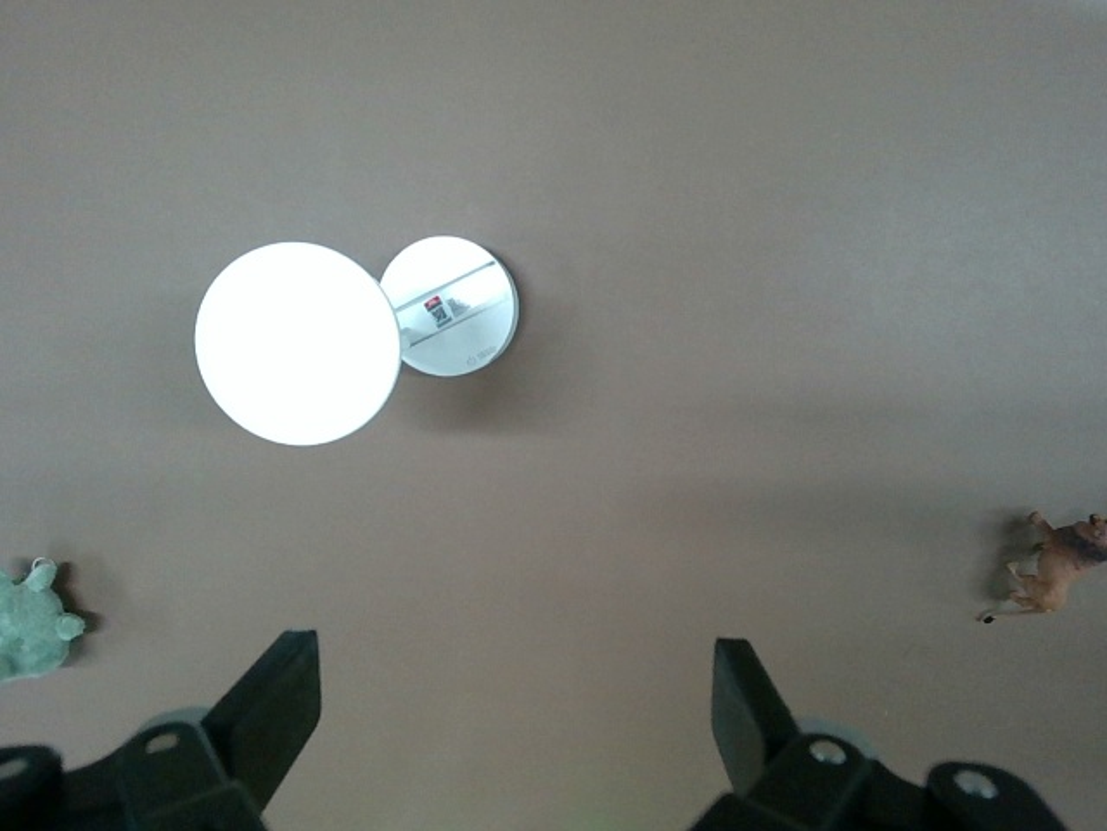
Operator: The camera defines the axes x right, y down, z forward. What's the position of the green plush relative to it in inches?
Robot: (-19.9, 7.8, 25.3)
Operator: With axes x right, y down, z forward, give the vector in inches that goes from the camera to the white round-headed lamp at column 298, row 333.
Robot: (-5.9, -2.0, 15.2)
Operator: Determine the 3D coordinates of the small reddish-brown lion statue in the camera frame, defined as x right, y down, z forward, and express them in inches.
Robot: (16.7, 4.1, 21.7)
